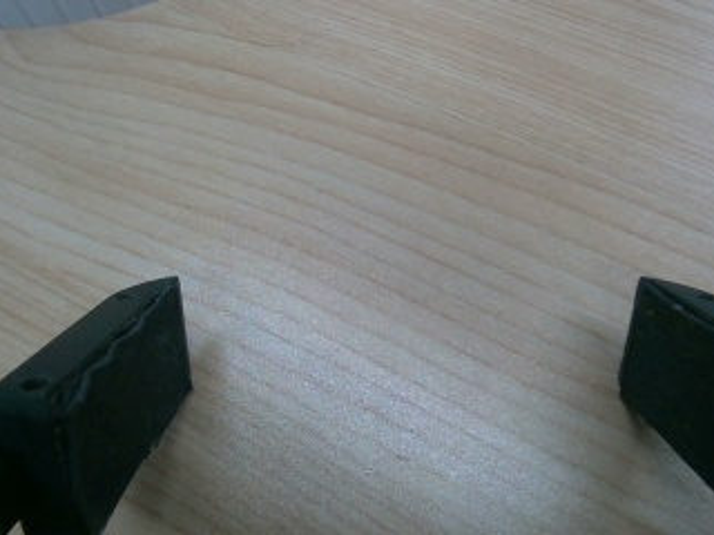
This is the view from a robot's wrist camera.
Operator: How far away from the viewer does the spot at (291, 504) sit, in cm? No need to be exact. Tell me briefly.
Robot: The spot at (291, 504) is at a depth of 9 cm.
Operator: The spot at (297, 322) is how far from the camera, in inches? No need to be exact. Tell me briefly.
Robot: The range from the camera to the spot at (297, 322) is 4 in.
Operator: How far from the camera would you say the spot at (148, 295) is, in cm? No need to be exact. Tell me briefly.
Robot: The estimated depth of the spot at (148, 295) from the camera is 8 cm.
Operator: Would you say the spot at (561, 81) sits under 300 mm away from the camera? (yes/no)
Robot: Yes.
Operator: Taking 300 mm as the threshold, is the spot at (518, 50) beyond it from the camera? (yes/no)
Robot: No.
